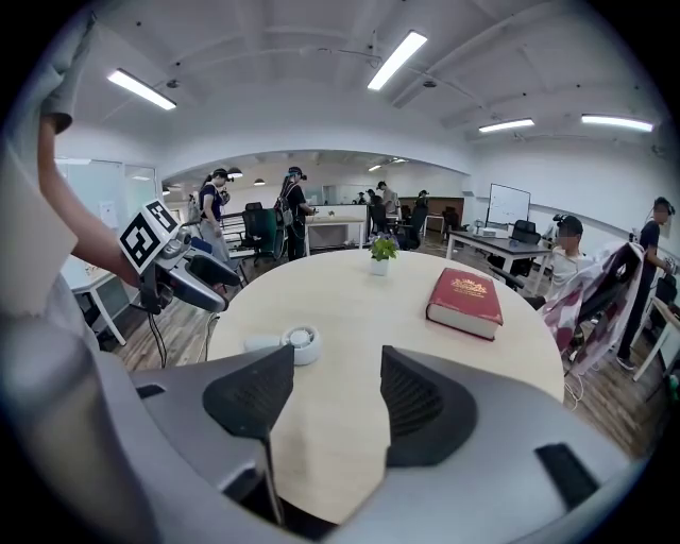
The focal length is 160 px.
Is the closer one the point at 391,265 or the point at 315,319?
the point at 315,319

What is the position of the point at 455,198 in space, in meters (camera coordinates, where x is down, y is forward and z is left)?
(-2.414, 4.551, -3.886)

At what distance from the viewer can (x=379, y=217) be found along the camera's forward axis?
293.0cm

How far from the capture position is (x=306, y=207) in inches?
82.78

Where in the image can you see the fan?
(291, 342)

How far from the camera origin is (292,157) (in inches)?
166.72

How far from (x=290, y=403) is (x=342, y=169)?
5.78 metres

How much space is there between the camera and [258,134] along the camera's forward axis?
2392mm

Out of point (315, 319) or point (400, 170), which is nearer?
point (315, 319)

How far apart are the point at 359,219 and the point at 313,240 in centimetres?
120.7

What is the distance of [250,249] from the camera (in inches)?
125.14

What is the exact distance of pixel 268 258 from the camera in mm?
3214

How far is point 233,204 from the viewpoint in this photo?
168.91 inches

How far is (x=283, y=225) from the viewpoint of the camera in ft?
7.47

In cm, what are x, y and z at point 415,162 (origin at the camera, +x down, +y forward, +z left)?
(-279.7, 352.9, -195.0)

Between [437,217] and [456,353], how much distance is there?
5766mm

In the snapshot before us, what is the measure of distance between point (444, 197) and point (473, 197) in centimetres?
98.9

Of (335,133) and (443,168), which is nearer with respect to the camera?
(335,133)
